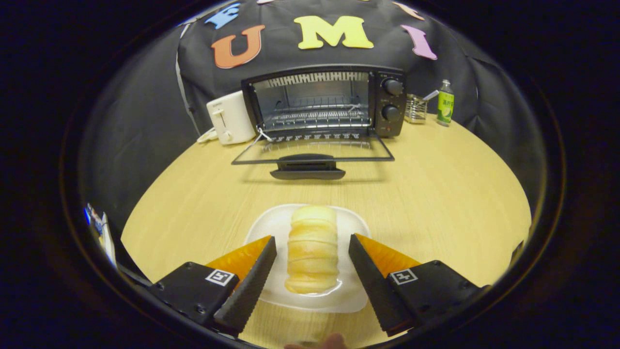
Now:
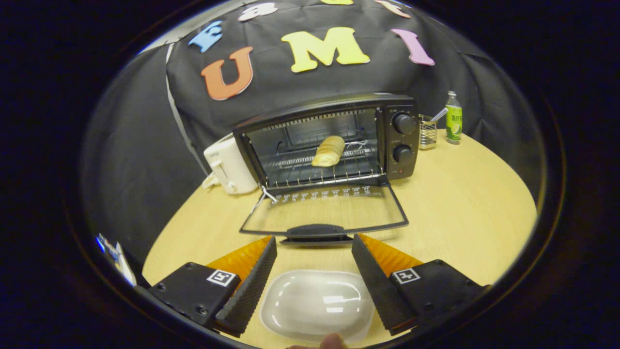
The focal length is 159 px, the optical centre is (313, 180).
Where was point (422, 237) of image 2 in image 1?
[408, 183]
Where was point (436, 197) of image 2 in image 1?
[421, 156]
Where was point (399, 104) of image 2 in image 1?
[389, 72]
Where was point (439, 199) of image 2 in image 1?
[423, 158]
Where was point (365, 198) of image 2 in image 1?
[354, 147]
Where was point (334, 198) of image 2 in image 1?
[325, 143]
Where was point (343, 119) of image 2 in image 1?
[340, 87]
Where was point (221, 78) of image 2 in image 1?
[230, 50]
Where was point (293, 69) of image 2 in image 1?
[300, 46]
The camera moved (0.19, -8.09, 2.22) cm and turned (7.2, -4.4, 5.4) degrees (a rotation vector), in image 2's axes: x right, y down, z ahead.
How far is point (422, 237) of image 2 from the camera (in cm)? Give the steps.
Match in image 1: (408, 183)
Lens distortion: too large to triangulate
Estimated depth ≈ 18.2 cm
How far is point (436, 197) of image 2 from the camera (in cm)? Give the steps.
Match in image 1: (421, 156)
Lens distortion: too large to triangulate
Estimated depth ≈ 23.3 cm
